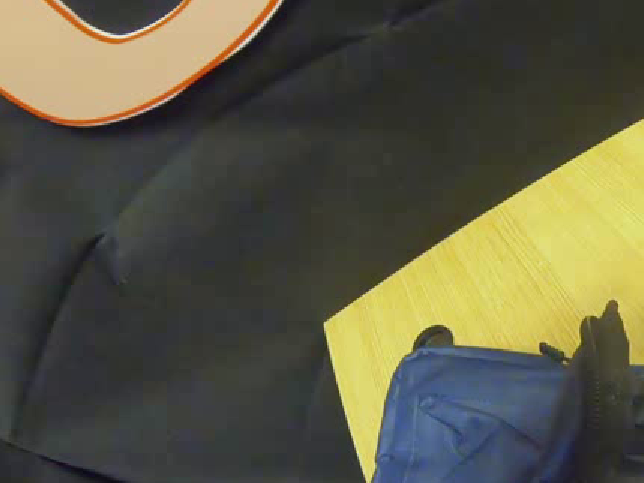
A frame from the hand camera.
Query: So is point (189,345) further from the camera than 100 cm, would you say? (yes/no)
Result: no
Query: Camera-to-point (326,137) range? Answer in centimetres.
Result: about 48.3 cm
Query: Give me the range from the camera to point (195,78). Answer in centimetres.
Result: about 40.9 cm
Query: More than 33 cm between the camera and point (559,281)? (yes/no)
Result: yes
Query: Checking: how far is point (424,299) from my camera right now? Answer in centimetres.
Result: about 61.4 cm
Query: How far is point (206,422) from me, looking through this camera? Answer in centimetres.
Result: about 60.7 cm
